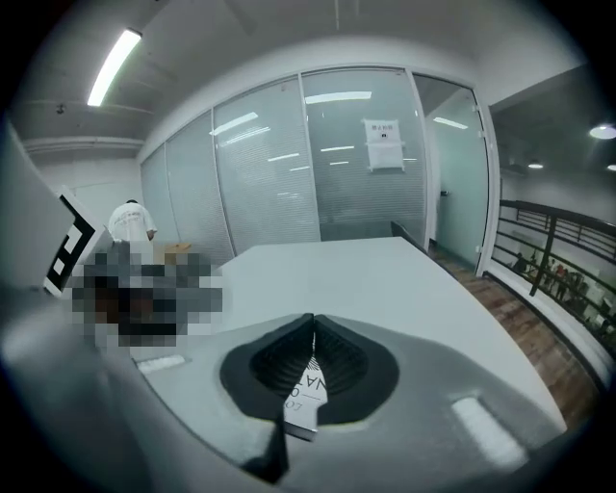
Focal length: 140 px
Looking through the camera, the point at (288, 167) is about 131 centimeters away.
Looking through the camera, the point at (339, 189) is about 130 centimeters away.
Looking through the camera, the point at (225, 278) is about 59 centimeters away.
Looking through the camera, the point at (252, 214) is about 152 centimeters away.
